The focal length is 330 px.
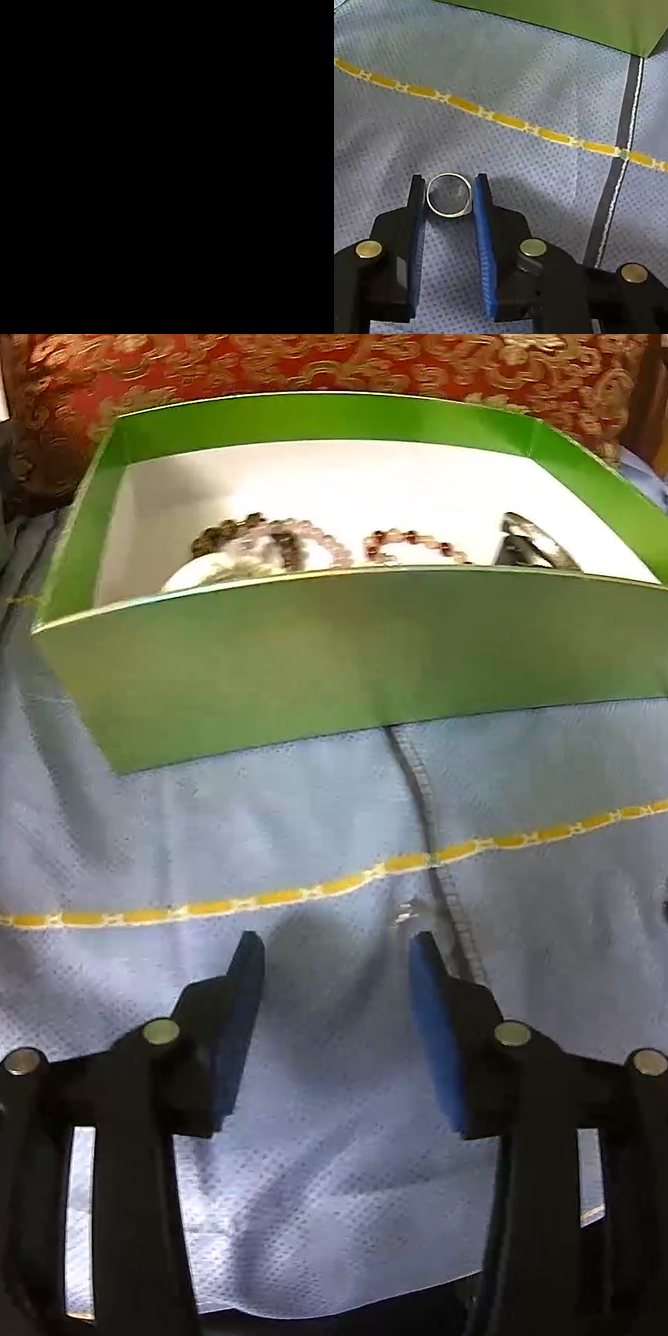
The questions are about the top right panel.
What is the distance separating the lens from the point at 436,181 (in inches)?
5.40

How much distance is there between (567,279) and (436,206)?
7.3 cm

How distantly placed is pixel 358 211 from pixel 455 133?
5.4 centimetres

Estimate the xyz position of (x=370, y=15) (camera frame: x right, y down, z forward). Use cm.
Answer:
(-7.1, -8.1, 15.8)

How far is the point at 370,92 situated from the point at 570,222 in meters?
0.108

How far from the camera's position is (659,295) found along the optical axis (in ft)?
0.234

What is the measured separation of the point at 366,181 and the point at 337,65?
64mm

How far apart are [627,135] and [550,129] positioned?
38 millimetres

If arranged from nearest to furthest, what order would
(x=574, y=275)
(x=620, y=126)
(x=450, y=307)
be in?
(x=574, y=275) < (x=450, y=307) < (x=620, y=126)

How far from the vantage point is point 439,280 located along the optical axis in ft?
0.411

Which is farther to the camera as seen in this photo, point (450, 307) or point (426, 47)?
point (426, 47)

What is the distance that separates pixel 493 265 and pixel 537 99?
0.090 m

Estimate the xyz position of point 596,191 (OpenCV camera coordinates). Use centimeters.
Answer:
(4.2, 1.1, 14.1)

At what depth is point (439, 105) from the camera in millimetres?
147

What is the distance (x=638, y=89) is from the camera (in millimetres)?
155

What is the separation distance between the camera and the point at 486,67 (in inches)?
6.07

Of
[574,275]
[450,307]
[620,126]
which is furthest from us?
[620,126]

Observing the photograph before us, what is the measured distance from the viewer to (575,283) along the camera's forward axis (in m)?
0.075

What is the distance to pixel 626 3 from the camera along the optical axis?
12.9 cm

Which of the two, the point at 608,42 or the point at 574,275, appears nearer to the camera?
the point at 574,275

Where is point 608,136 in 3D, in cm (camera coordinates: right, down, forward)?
(5.0, -1.3, 14.8)

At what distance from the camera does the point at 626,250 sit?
0.133 m

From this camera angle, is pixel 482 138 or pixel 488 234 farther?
pixel 482 138
